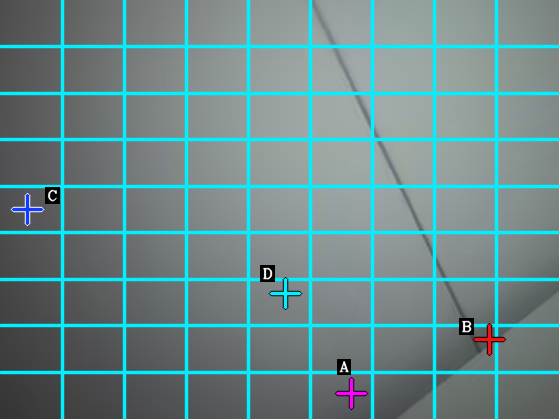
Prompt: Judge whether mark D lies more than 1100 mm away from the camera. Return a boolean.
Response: false

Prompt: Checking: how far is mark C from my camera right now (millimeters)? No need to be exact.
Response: 808

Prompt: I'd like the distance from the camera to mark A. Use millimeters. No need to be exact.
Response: 907

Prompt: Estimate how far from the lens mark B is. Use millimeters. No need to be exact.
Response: 956

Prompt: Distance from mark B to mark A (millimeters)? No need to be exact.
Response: 127

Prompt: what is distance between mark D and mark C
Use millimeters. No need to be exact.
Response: 193

